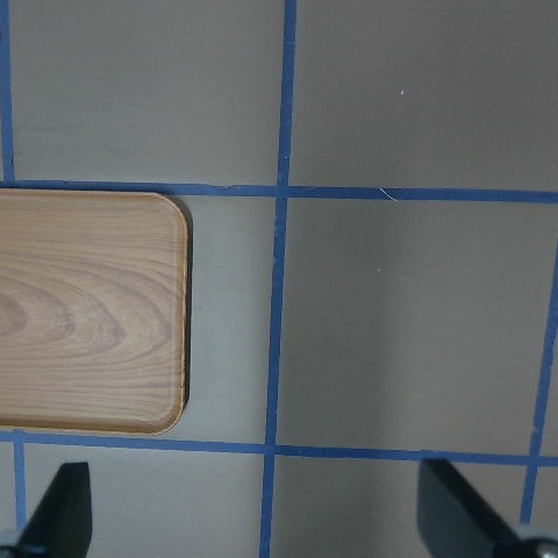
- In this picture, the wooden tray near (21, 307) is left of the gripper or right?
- left
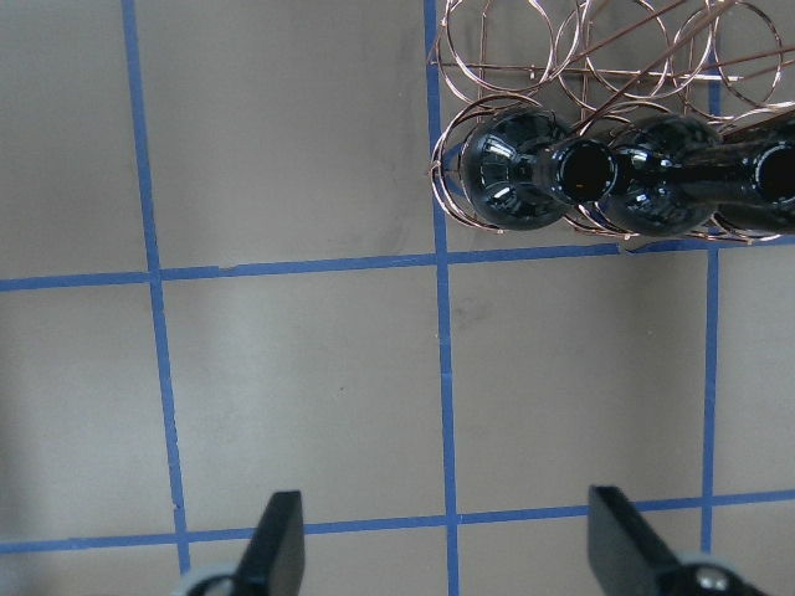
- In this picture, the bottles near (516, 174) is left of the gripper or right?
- right
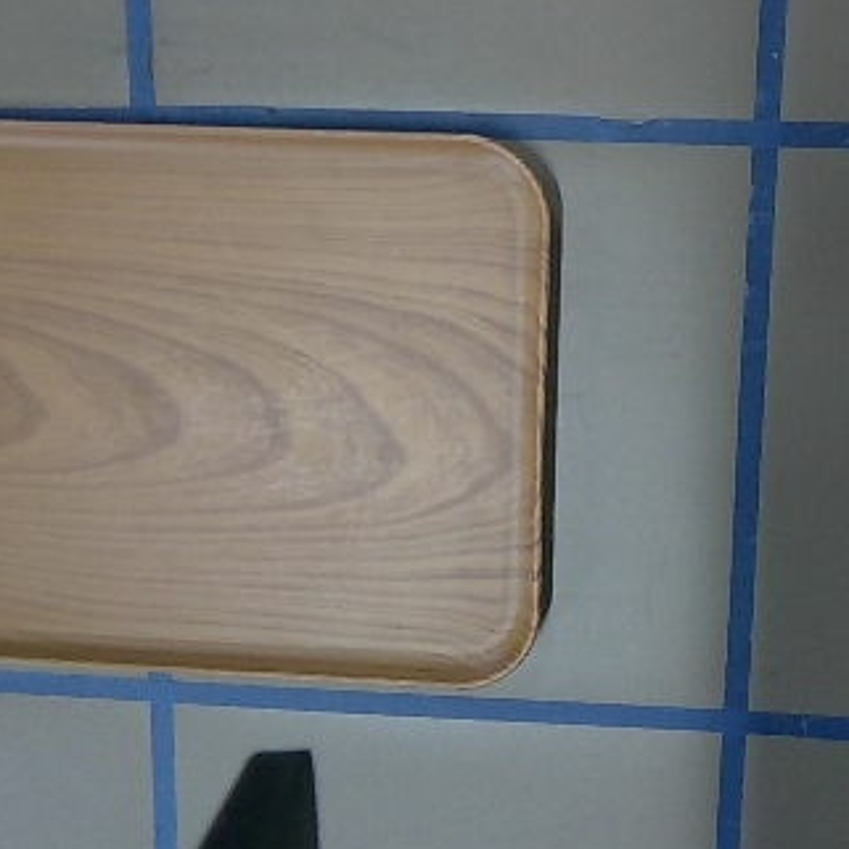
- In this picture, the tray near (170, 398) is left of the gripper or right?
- left
